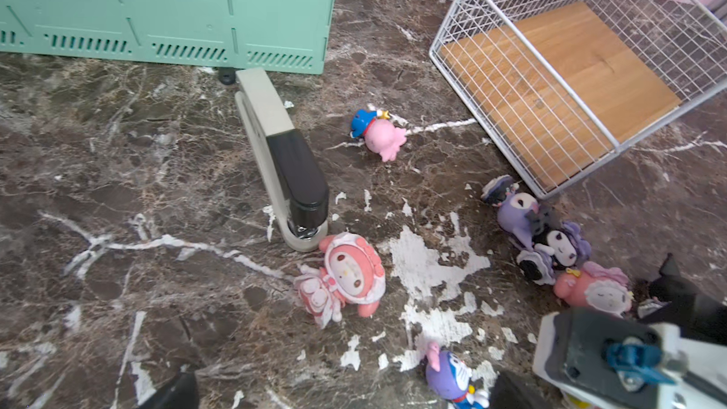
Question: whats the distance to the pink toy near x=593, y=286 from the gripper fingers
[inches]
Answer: 9.7

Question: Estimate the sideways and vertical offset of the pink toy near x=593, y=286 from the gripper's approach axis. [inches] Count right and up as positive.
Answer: 7.8, -2.7

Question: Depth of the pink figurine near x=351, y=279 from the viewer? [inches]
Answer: 8.0

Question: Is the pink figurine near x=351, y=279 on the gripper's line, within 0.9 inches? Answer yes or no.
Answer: No.

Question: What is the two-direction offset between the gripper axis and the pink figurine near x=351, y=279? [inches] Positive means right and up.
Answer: 0.2, -1.6

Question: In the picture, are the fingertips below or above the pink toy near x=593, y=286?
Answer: Below.

